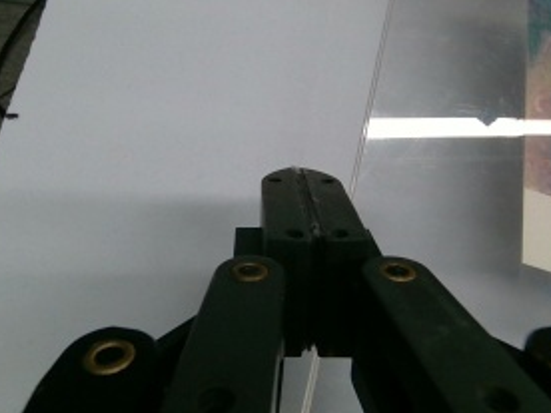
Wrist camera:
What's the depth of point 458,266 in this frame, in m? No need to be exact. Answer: 0.15 meters.
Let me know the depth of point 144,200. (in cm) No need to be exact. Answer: 14 centimeters.
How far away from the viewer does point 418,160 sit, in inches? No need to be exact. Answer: 7 inches.
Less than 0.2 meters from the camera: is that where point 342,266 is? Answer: Yes.
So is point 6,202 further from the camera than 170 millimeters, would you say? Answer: No.
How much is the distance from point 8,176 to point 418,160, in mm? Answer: 146 millimeters.
